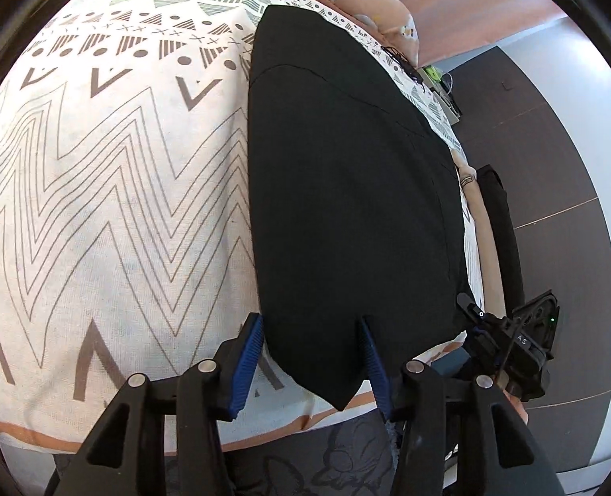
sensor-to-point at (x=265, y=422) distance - 11 cm
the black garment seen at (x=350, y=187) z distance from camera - 15 cm
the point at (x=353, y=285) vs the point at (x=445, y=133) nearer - The point at (x=353, y=285)
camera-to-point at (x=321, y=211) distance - 13 cm
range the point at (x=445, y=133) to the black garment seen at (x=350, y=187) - 66 cm
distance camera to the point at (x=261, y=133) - 13 cm
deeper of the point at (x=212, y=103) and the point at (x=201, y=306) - The point at (x=212, y=103)
